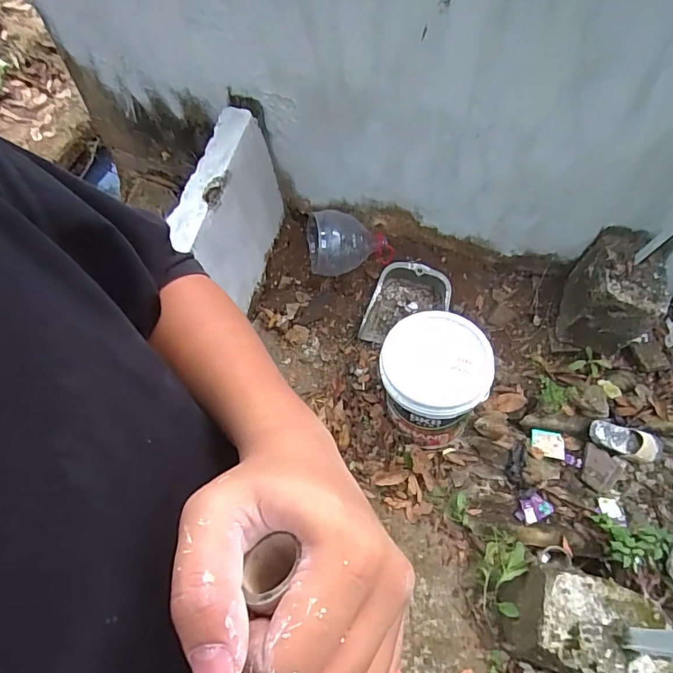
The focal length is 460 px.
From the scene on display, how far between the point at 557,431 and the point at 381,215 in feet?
3.295

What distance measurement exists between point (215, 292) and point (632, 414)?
1.629 metres

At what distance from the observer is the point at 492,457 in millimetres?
1514

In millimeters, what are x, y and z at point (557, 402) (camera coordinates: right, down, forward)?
(752, 220, 1547)

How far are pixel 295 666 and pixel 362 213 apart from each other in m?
1.773

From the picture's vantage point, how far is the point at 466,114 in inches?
50.75

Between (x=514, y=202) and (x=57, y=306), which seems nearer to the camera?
(x=57, y=306)

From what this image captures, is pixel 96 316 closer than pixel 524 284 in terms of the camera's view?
Yes

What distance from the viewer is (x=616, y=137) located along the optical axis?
3.962 feet

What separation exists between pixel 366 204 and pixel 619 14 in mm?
976

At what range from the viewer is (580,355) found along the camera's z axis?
5.160 feet

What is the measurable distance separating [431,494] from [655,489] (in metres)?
0.713

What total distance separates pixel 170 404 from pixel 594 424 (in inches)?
61.62

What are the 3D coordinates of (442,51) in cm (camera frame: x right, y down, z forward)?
(27.3, -73.5, 116.1)

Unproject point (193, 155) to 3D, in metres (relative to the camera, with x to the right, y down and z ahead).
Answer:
(-0.555, -0.714, 1.818)

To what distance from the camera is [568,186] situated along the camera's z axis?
140.8 centimetres

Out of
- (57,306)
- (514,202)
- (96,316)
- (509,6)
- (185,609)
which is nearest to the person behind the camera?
(185,609)

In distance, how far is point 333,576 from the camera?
6.52 inches

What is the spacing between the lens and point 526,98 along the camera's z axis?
1195mm

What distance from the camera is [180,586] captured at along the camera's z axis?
16.1 centimetres

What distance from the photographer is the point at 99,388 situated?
8.75 inches

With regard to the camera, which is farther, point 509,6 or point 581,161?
point 581,161

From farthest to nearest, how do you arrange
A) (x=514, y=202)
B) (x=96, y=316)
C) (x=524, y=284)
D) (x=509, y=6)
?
(x=524, y=284)
(x=514, y=202)
(x=509, y=6)
(x=96, y=316)
